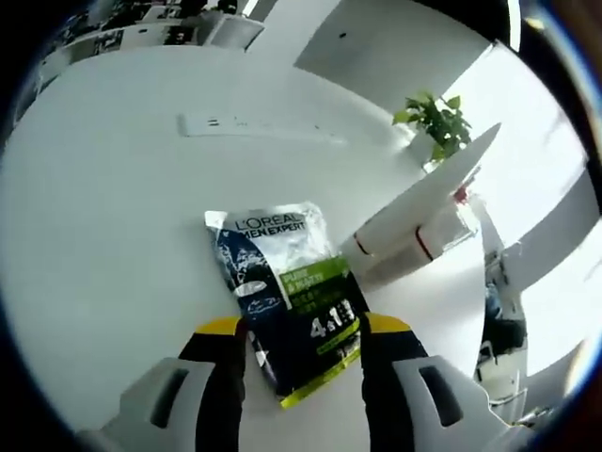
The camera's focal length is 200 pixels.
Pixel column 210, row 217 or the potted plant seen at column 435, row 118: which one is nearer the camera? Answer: pixel column 210, row 217
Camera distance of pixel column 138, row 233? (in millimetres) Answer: about 110 millimetres
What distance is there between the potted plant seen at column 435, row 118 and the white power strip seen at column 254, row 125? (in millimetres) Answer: about 766 millimetres
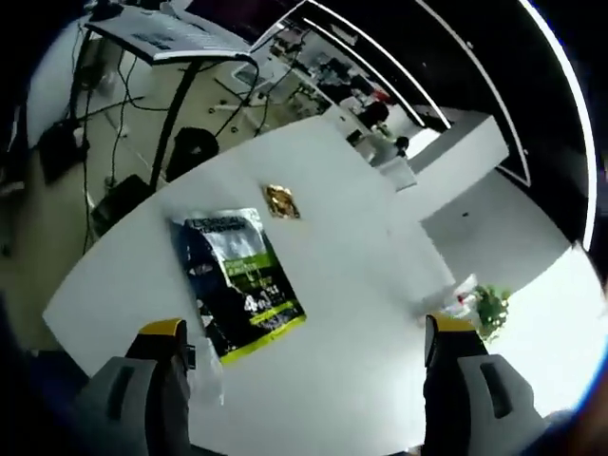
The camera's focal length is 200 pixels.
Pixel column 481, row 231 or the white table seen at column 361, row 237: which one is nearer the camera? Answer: the white table seen at column 361, row 237
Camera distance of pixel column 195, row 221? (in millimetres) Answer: about 195 millimetres
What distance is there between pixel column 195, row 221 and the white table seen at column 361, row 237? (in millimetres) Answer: about 350 millimetres
